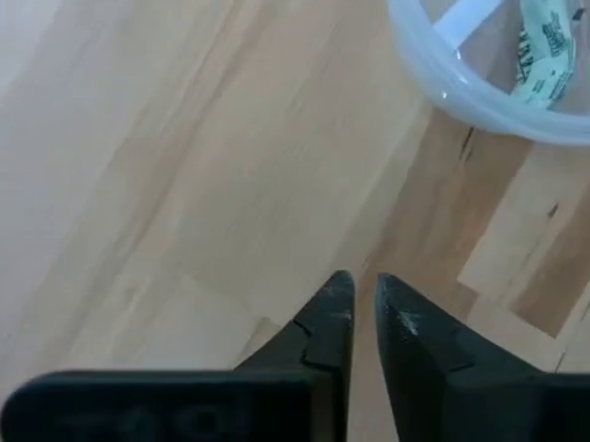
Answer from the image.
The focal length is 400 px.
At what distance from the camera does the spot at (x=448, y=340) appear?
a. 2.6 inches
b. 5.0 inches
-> a
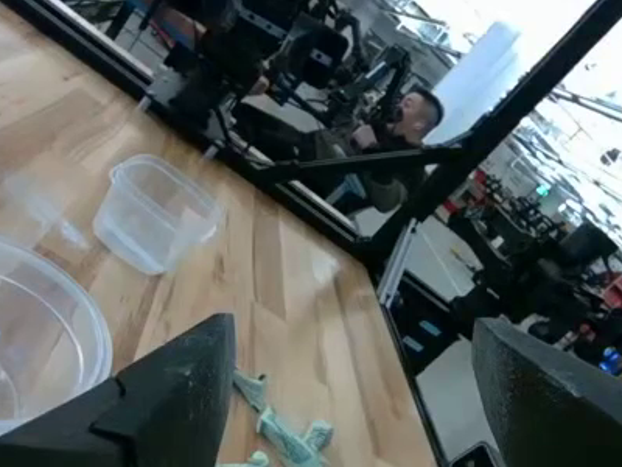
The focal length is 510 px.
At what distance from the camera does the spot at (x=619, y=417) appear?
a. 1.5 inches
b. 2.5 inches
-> b
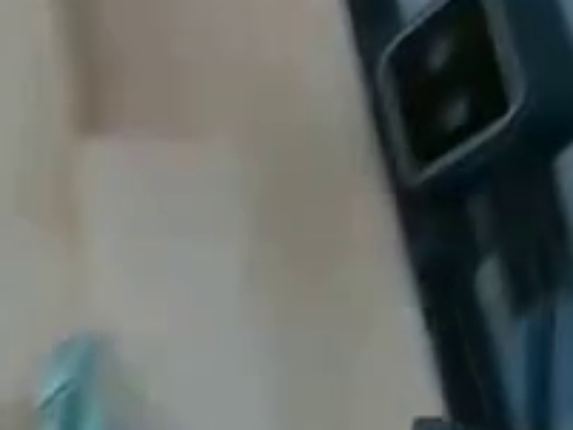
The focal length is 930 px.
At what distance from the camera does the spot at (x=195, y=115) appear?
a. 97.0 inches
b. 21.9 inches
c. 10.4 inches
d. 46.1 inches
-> c
